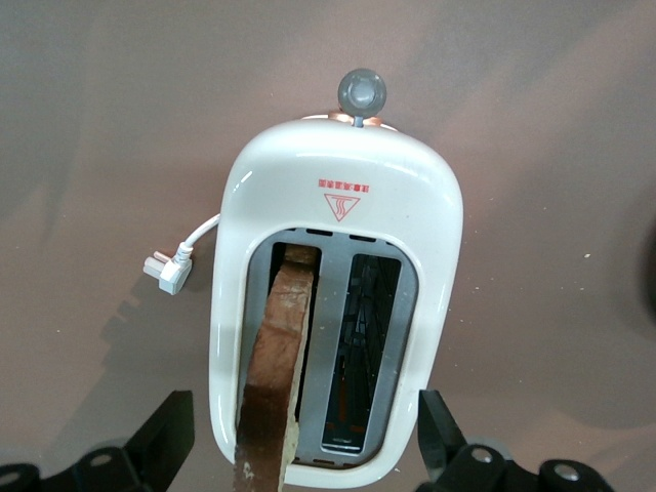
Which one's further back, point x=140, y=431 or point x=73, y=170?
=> Point x=73, y=170 is further away.
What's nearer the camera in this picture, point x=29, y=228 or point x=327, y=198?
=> Closer: point x=327, y=198
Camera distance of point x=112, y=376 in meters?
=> Estimated at 0.422 meters.
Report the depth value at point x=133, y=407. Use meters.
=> It's about 0.434 meters away.
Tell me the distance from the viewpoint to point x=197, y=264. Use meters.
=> Close to 0.378 meters.
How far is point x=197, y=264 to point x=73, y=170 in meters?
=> The distance is about 0.138 meters.
